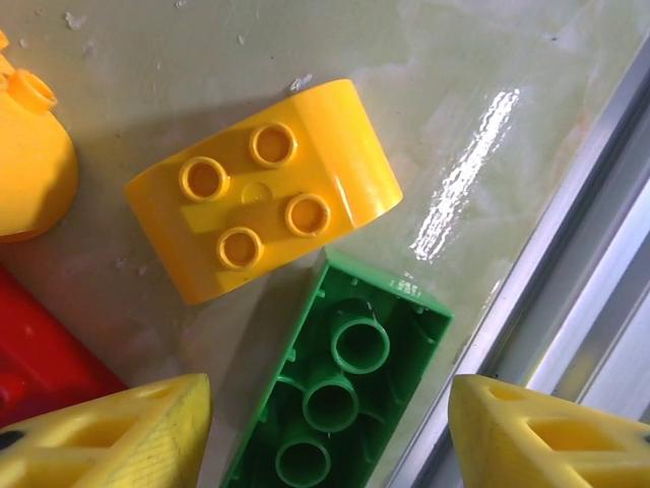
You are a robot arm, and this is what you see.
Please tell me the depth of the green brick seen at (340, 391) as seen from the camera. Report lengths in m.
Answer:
0.103 m
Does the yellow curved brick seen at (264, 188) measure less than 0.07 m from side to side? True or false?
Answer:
True
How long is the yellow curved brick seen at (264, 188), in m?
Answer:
0.057 m
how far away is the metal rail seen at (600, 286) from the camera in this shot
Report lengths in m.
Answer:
0.115 m
